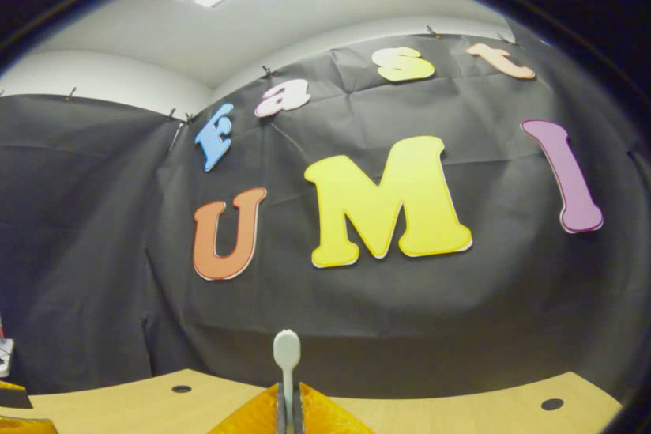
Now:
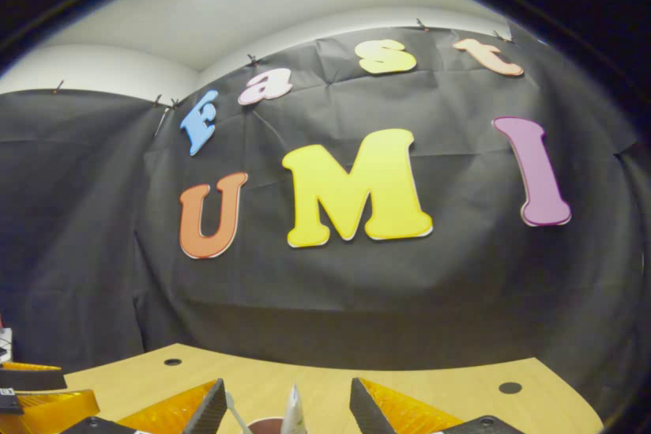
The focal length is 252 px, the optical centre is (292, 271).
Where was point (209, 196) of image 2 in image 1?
[225, 213]
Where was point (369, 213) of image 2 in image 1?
[402, 228]
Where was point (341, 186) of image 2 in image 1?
[370, 199]
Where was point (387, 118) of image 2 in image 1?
[413, 125]
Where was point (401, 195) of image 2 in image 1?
[437, 207]
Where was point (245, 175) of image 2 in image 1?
[263, 191]
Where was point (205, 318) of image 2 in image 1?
[219, 344]
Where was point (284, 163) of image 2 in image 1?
[307, 175]
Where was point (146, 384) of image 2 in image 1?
[150, 412]
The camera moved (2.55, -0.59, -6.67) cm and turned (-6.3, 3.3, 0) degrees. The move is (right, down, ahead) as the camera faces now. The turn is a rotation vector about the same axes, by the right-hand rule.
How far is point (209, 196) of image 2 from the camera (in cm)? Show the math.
Match in image 1: (225, 213)
Lens distortion: too large to triangulate
Depth ≈ 80.1 cm
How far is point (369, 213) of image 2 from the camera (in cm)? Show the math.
Match in image 1: (402, 228)
Lens distortion: too large to triangulate
Depth ≈ 54.5 cm
